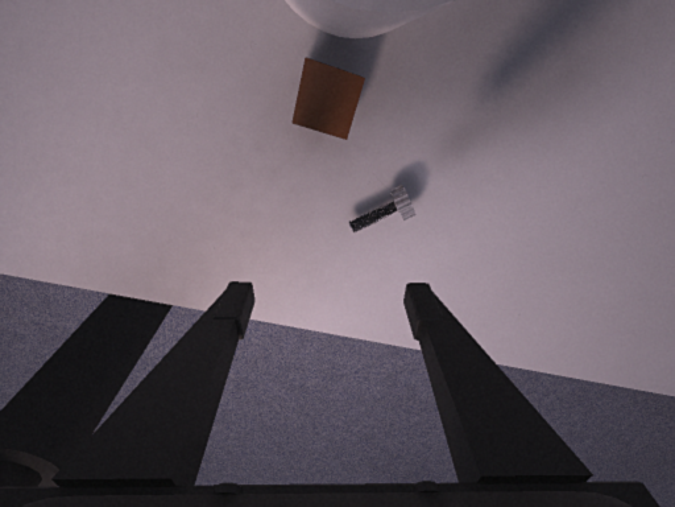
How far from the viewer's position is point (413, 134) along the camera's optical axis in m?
0.162

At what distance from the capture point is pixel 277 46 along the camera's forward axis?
0.140 m

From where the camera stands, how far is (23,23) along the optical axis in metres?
0.133

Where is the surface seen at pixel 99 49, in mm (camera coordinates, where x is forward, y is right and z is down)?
(139, -108, -92)

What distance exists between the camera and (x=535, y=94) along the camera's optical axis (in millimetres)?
154

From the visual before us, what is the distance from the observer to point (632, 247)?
205 mm

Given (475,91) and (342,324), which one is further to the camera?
(342,324)

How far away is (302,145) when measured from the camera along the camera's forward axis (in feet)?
0.537

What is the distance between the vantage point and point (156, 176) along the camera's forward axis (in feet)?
0.558

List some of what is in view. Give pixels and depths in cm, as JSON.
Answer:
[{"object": "block", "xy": [327, 98], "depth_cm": 12.9}, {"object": "bolt", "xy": [397, 206], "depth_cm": 16.4}]

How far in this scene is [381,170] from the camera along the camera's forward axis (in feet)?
0.565

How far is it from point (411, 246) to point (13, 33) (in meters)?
0.221

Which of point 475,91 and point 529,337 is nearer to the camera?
point 475,91

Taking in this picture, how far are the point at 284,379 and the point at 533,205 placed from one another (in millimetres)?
1409

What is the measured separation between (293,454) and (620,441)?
1923 millimetres

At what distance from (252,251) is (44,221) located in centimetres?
12.2

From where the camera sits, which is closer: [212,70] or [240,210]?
[212,70]

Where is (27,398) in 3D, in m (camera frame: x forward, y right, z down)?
(0.321, -0.325, 0.151)
